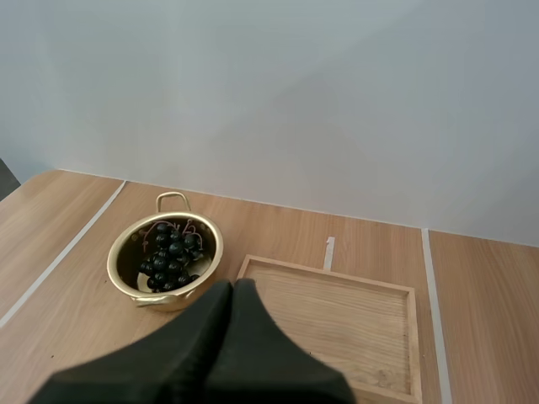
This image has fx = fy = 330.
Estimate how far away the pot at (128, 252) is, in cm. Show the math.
True span ≈ 16.2 cm
Opposite edges: (129, 296), (207, 218)
Span in the image = √((207 - 129)² + (296 - 218)²) = 110 px
Depth = focal length · true span / span in the image = 330 · 16.2 / 110 = 48.6 cm
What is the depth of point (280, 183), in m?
0.609
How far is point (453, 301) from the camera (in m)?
0.485
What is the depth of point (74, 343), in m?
0.447
